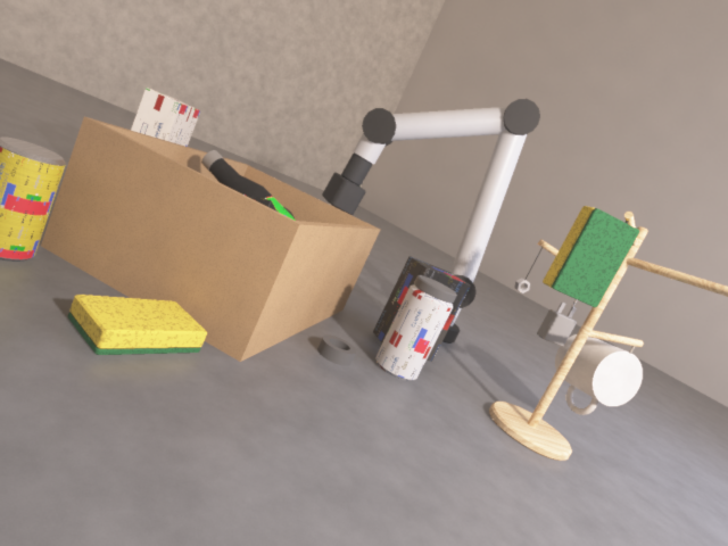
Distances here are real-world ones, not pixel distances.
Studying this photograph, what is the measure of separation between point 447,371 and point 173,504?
0.608 metres

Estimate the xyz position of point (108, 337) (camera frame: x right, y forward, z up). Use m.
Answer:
(-0.230, 0.445, -0.058)

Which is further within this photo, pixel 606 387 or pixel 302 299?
pixel 606 387

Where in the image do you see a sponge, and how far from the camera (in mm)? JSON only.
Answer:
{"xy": [134, 325], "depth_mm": 471}

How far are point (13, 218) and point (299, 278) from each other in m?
0.311

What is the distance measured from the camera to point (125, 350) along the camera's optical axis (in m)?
0.464

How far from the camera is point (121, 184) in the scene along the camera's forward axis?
0.578m

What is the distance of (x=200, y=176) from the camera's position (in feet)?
1.809

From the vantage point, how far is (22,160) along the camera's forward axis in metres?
0.507

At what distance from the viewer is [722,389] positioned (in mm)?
2254

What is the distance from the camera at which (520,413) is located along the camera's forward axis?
2.550 ft

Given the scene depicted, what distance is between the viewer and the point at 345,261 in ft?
2.561

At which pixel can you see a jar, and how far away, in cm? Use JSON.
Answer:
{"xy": [415, 328], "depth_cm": 70.6}

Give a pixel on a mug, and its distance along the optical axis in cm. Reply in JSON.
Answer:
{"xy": [601, 373], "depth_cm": 73.8}

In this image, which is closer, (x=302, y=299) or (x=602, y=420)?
(x=302, y=299)

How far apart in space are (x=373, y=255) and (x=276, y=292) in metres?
1.273

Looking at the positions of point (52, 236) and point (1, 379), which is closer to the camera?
point (1, 379)

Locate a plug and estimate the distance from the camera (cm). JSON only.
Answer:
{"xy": [557, 325], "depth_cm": 79.0}

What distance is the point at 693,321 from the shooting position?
238.9 cm

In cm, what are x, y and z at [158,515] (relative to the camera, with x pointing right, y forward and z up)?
(-12.9, 31.0, -15.3)

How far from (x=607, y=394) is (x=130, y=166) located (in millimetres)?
732
